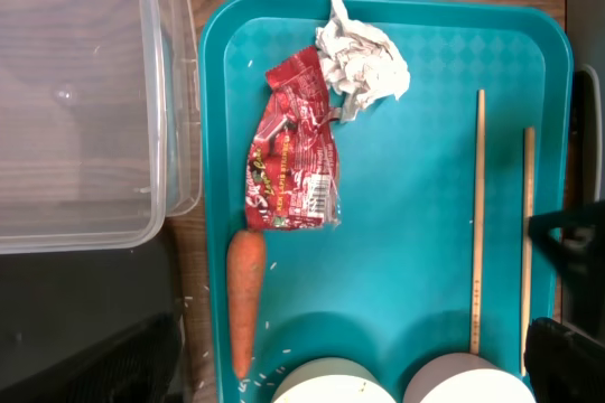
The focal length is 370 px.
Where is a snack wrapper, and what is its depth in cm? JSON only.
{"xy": [291, 167], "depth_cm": 27.8}
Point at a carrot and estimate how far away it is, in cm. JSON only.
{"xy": [247, 247], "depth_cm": 27.8}
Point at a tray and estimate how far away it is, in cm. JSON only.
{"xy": [366, 294], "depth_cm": 32.4}
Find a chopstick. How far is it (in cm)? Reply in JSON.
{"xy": [528, 203], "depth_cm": 33.2}
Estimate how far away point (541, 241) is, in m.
0.253
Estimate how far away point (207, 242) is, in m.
0.286
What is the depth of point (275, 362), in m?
0.321
